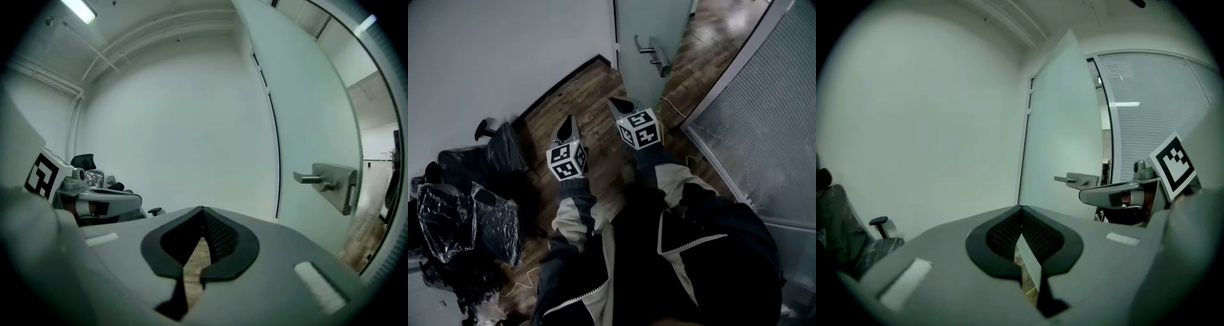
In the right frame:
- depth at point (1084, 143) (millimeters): 680
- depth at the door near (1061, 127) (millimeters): 826
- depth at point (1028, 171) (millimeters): 1031
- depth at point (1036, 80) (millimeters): 1059
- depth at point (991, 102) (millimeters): 935
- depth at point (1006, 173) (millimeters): 1097
